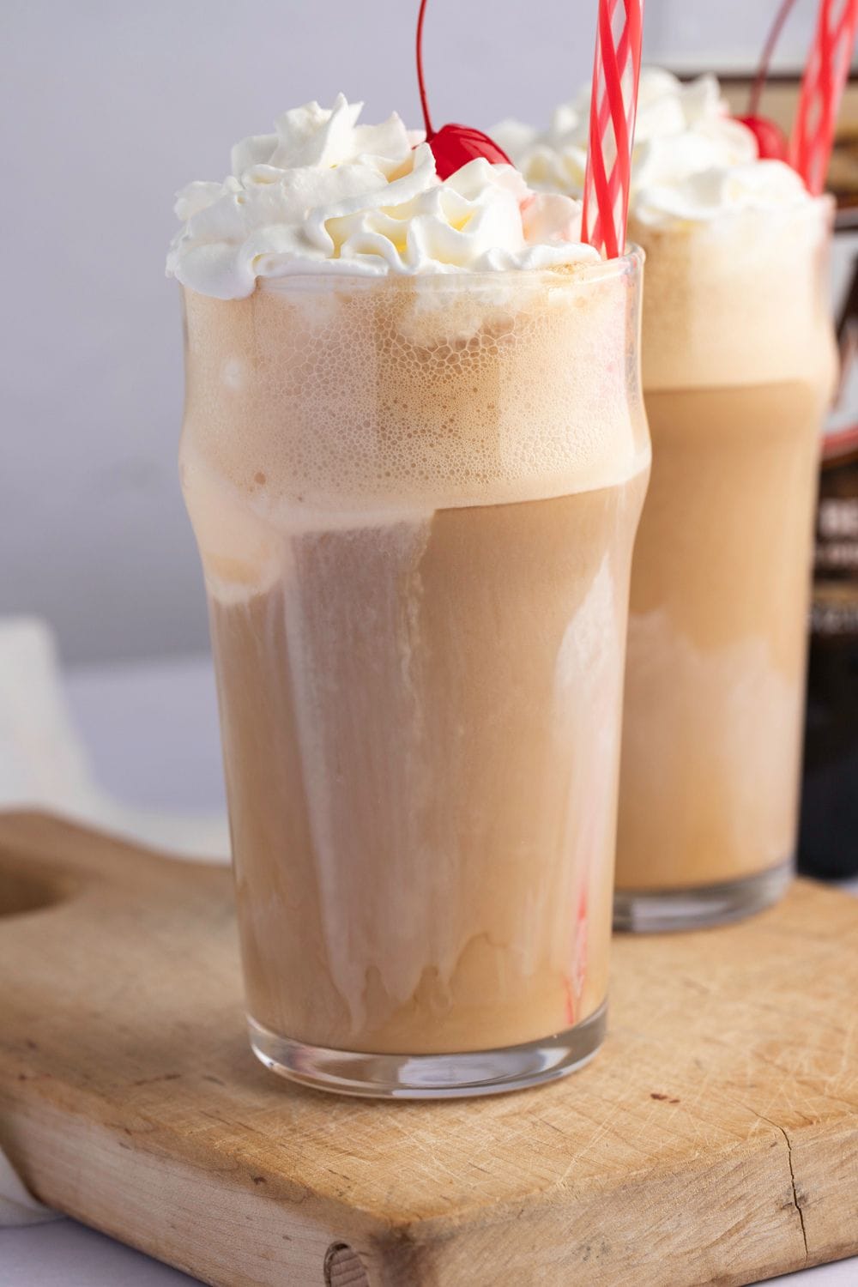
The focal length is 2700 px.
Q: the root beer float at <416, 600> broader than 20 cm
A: No
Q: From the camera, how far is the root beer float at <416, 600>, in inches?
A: 19.6 in
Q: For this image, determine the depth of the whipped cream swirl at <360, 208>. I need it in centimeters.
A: 49.2 cm
